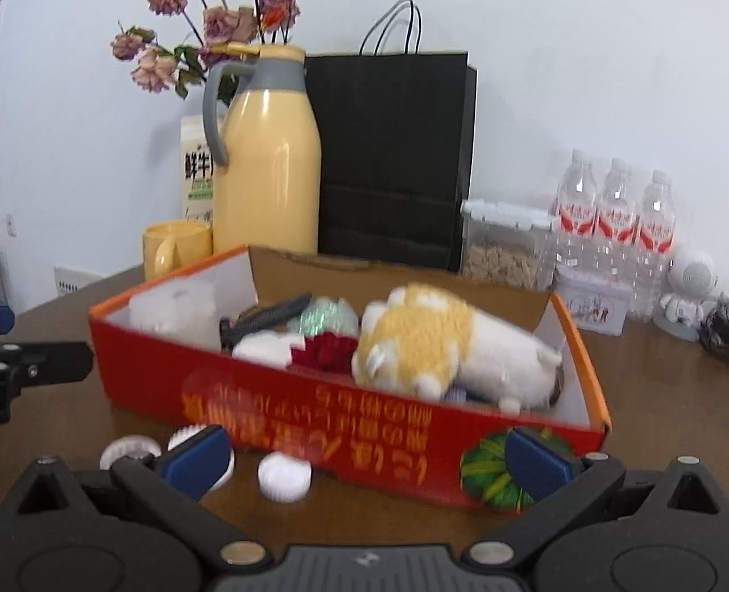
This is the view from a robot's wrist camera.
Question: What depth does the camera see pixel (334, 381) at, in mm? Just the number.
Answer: 201

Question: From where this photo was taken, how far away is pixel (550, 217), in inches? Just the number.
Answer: 20.1

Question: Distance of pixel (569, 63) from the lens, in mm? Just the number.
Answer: 514

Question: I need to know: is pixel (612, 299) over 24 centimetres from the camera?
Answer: yep

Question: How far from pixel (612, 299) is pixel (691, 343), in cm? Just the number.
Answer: 17.2

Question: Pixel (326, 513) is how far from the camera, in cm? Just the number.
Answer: 20.5

